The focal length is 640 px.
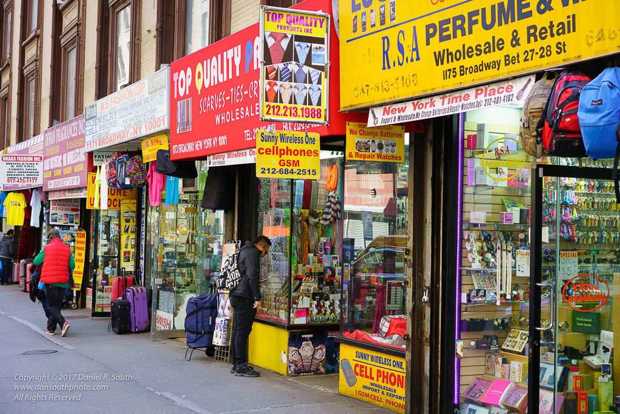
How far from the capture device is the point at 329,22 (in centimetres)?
690

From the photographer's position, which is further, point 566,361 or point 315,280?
point 315,280

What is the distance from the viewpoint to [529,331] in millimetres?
5090

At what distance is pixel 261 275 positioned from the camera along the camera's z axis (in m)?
9.45

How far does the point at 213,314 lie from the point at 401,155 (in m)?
4.25

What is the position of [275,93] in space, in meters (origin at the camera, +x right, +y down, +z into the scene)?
(-0.36, -1.19, 6.66)

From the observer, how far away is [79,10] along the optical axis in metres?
17.6

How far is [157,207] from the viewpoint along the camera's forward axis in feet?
39.3

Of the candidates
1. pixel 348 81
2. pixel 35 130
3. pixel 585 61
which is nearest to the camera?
pixel 585 61

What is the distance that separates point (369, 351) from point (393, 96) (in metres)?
2.81

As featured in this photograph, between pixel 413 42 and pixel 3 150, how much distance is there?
22.5m

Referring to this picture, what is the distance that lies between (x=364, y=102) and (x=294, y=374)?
12.9 feet

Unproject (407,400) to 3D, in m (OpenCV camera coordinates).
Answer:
(0.97, 1.93, 6.36)

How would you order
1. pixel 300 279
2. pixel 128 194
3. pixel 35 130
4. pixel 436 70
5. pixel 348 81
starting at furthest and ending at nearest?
pixel 35 130, pixel 128 194, pixel 300 279, pixel 348 81, pixel 436 70

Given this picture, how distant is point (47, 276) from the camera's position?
1162cm

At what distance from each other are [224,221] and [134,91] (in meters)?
3.43

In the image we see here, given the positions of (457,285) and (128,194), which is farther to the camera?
(128,194)

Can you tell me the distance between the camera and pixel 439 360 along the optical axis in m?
6.25

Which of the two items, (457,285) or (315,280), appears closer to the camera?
(457,285)

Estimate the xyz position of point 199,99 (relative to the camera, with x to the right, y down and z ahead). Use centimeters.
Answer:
(-164, -160, 948)

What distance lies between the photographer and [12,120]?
83.0 ft

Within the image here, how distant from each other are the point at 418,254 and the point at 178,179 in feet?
20.0

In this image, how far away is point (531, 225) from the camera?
5082 mm
